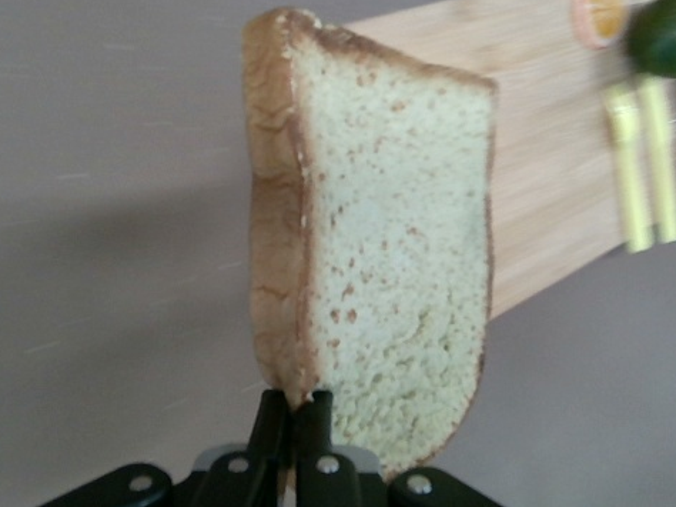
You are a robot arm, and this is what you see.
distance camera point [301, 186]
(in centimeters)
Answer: 13.5 centimeters
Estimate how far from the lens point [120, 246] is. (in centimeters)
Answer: 30.5 centimeters
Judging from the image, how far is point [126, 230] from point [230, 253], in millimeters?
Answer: 62 millimeters
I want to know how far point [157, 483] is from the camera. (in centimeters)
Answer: 11.3 centimeters
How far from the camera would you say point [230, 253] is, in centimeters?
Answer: 33.7 centimeters
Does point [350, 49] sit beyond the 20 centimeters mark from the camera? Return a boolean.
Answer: False
